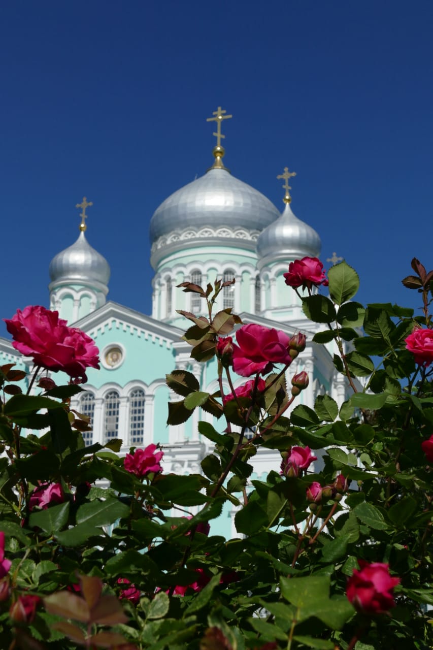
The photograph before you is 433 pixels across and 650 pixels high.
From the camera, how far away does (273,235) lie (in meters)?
22.4

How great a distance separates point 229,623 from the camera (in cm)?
145

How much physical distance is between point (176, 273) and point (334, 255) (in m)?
5.89

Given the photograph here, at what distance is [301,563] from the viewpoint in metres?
1.70

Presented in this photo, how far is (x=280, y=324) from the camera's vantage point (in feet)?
61.6

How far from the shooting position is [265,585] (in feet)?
4.98

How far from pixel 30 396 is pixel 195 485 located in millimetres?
381

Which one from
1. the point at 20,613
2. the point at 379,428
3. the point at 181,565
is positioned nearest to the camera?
the point at 20,613

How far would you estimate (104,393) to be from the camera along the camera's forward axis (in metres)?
20.8

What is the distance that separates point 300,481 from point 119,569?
41 centimetres

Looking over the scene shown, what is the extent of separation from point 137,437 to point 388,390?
1849 centimetres

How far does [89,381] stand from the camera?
20.8 metres

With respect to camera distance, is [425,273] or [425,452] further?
[425,273]

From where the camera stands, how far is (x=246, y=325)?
1673 mm

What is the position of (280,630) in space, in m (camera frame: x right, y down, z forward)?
(0.10, 0.46, 1.11)

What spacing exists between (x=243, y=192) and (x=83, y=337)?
82.1ft

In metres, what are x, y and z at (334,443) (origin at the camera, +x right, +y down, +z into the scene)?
(0.29, 0.29, 1.83)

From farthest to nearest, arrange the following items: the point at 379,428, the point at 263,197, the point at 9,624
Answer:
the point at 263,197
the point at 379,428
the point at 9,624

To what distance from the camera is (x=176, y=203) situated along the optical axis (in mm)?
25797

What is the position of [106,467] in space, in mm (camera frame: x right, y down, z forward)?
(-233, 302, 1554)

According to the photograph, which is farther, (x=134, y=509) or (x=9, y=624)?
(x=134, y=509)

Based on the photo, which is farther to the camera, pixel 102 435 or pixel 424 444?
pixel 102 435

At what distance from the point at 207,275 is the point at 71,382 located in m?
22.2
